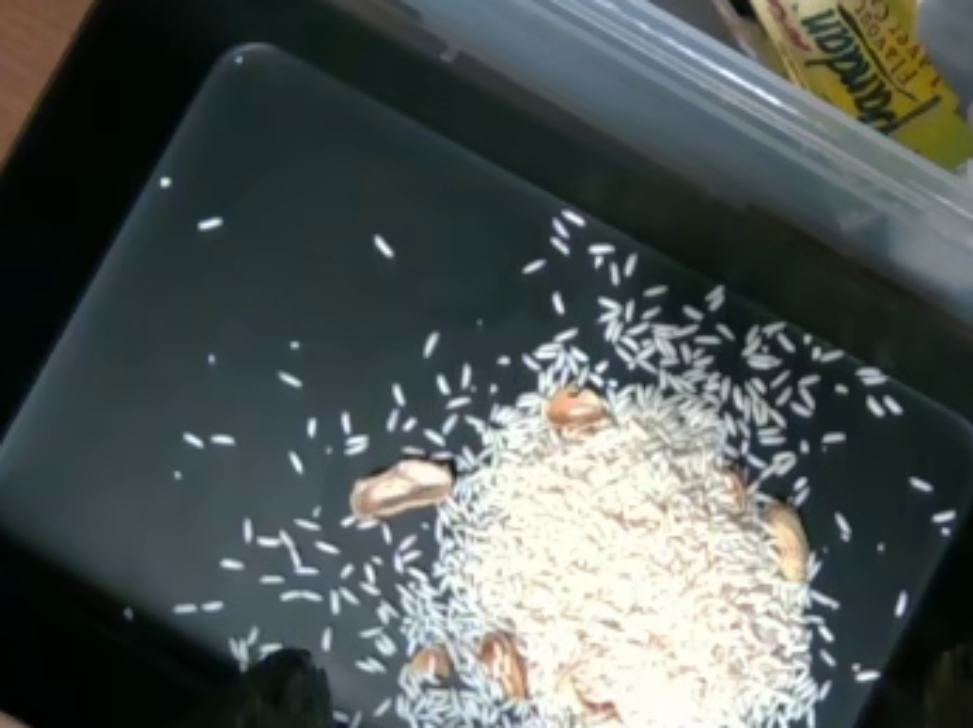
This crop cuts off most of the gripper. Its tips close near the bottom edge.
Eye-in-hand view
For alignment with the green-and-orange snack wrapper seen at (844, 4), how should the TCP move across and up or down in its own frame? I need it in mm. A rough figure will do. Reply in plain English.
58 millimetres right and 53 millimetres up to line up with the green-and-orange snack wrapper seen at (844, 4).
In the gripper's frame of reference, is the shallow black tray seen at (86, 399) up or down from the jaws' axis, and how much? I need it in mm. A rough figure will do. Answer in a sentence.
The gripper's vertical error to the shallow black tray seen at (86, 399), expressed in its own frame, is 48 millimetres down.
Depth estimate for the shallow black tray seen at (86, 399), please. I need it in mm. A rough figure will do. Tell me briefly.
257 millimetres, roughly.
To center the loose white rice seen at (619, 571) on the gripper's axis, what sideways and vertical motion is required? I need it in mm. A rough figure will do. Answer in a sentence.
In gripper coordinates, pointing the fingers straight at the loose white rice seen at (619, 571) calls for a shift of 1 millimetre left and 84 millimetres down.
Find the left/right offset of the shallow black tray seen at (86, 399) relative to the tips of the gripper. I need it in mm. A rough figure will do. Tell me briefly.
152 millimetres left, more or less.
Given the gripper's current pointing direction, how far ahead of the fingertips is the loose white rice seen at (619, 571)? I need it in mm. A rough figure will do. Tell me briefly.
Roughly 127 millimetres ahead of the tips.
